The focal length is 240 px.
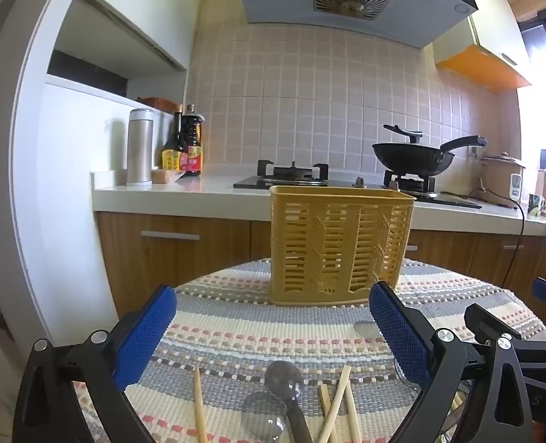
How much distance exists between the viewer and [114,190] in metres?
0.459

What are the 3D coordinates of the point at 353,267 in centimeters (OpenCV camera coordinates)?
(9.9, 5.8, 28.4)

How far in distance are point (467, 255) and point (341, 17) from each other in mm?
1062

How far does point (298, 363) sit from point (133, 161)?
0.572 metres

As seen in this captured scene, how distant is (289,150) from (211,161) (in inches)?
13.60

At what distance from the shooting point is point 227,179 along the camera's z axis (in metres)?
0.781

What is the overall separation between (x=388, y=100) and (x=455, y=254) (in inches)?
30.77

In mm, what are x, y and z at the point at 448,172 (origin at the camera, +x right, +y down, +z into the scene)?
(905, -248, 984)

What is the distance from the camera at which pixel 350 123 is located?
0.960 m

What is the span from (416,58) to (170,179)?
4.098 ft

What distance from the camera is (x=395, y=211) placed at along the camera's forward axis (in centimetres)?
26.8

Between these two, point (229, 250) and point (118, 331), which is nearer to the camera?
point (118, 331)

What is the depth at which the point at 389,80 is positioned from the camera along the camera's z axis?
2.936ft

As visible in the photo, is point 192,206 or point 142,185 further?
point 142,185

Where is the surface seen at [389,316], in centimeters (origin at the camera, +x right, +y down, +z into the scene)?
(4.8, 3.9, 8.6)

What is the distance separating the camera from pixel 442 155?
584mm

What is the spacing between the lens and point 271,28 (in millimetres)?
855

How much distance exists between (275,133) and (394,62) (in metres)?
0.704

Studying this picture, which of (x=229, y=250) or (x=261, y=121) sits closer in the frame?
(x=229, y=250)

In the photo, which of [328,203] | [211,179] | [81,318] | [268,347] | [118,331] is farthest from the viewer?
[211,179]

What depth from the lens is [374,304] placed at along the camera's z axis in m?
0.102

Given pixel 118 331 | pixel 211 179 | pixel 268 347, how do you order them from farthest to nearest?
pixel 211 179
pixel 268 347
pixel 118 331

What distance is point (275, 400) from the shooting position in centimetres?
15.9
